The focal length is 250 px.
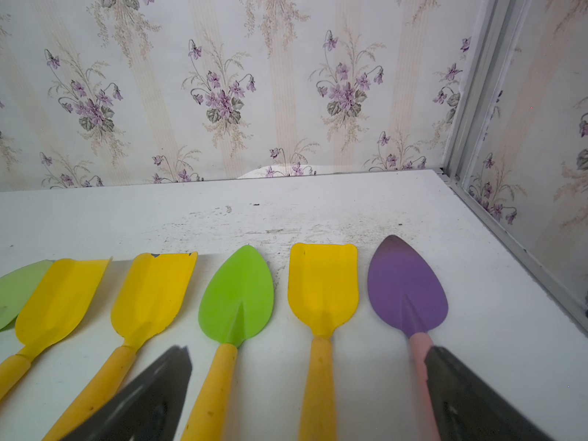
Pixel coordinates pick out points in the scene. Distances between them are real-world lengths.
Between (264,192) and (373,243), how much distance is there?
8.00 inches

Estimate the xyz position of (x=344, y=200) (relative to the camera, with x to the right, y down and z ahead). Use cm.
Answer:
(8.2, -3.0, 39.9)

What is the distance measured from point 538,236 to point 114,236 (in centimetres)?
59.1

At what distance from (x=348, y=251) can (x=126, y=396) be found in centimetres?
23.5

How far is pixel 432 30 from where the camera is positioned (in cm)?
39.8

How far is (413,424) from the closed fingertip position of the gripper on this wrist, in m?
0.135

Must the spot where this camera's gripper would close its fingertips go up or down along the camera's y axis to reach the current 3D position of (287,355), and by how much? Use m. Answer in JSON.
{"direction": "down", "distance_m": 0.057}

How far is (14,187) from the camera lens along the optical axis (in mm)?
545

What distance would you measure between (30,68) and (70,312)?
0.444 metres

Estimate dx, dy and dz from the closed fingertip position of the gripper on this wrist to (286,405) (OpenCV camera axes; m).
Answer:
(-0.008, 0.077, 0.087)

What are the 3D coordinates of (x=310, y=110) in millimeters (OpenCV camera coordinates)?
(32, -196, 469)

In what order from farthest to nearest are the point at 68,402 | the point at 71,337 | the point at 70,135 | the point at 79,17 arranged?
the point at 70,135 → the point at 79,17 → the point at 71,337 → the point at 68,402

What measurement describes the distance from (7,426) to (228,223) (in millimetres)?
252

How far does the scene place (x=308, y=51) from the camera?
0.421 metres

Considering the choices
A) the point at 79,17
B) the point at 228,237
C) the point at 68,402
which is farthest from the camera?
the point at 79,17

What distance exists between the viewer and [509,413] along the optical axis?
6.1 centimetres

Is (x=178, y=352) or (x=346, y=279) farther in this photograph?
(x=346, y=279)

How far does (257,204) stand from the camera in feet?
1.316

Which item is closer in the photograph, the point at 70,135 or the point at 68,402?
the point at 68,402

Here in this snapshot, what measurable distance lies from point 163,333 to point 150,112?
1.320 feet

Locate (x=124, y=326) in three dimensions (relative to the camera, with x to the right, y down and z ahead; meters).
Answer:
(-0.158, 0.092, 0.235)

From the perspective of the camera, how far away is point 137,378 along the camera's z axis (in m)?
0.079

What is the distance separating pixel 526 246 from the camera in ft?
1.145

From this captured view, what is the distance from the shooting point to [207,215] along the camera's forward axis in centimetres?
38.7

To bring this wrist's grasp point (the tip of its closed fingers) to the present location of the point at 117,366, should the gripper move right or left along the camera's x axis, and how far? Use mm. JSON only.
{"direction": "left", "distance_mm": 141}

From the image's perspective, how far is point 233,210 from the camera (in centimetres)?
39.2

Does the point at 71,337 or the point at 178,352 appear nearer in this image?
the point at 178,352
